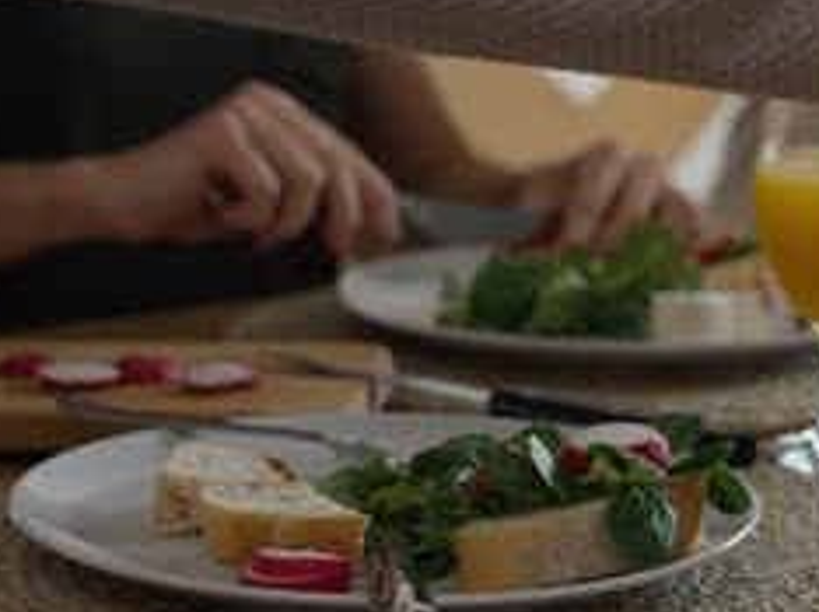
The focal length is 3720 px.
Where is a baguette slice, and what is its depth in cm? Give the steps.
Position in the image: (558, 543)
Edge pixels: (456, 568), (705, 508)
Size in the image = √((705 - 456)² + (568 - 508)²) = 256 px
True size ≈ 8.3 cm
Distance = focal length × true size / size in the image = 3720 × 8.3 / 256 = 120.6 cm
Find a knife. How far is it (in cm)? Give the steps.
Position in the image: (509, 400)
Edge pixels: (264, 351), (754, 445)
Size in the image = √((754 - 264)² + (445 - 351)²) = 499 px
True size ≈ 19.9 cm
Distance = focal length × true size / size in the image = 3720 × 19.9 / 499 = 148.4 cm
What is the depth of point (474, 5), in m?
1.304
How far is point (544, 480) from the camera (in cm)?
123.2
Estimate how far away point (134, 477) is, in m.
1.357
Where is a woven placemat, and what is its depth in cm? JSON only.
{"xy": [712, 389], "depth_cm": 163.4}
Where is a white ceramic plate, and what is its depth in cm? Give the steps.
Position in the image: (124, 491)
Edge pixels: (12, 505), (740, 540)
Size in the image = √((740 - 12)² + (540 - 505)²) = 729 px
True size ≈ 25.8 cm
Distance = focal length × true size / size in the image = 3720 × 25.8 / 729 = 131.7 cm
